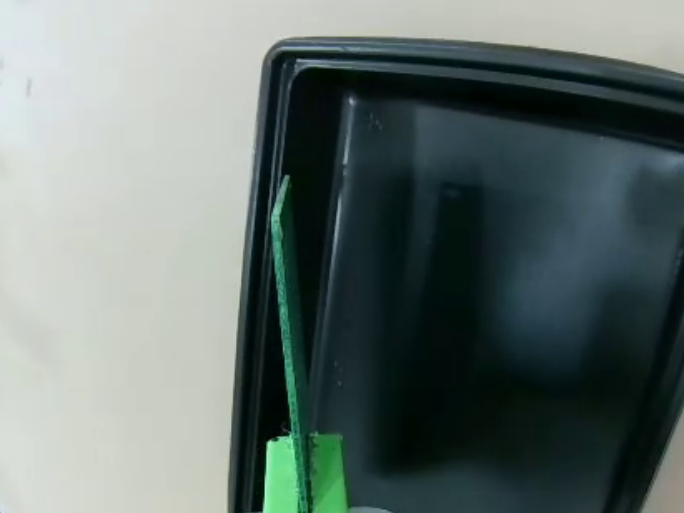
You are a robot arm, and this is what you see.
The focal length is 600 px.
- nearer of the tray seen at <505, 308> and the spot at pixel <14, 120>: The tray seen at <505, 308>.
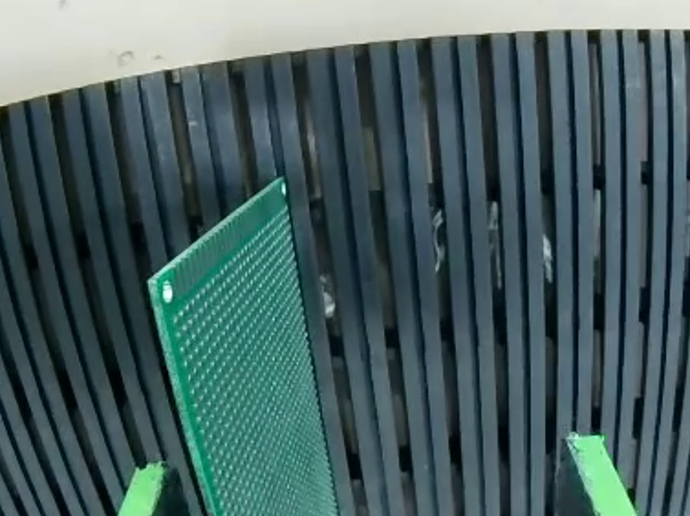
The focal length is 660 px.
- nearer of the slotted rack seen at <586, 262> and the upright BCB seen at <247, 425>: The upright BCB.
